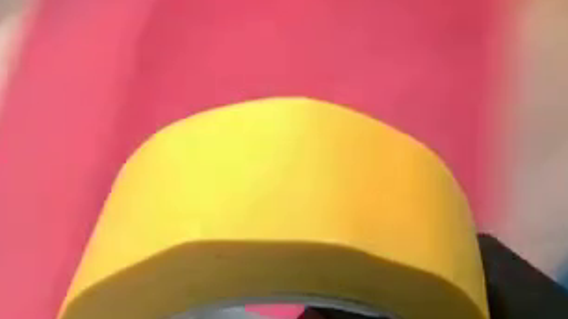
Where along the depth axis is the flat pink plastic tray at pixel (273, 30), counting from the camera? -> roughly 299 mm
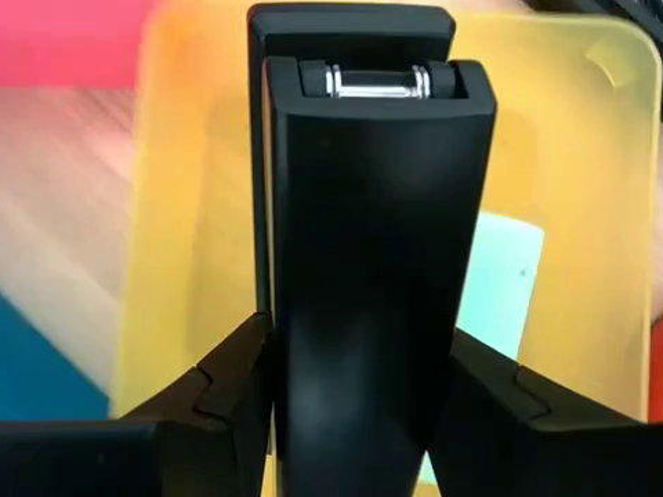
Where along the depth axis is the mint-green stapler at pixel (503, 276), counting from the camera? -> roughly 173 mm
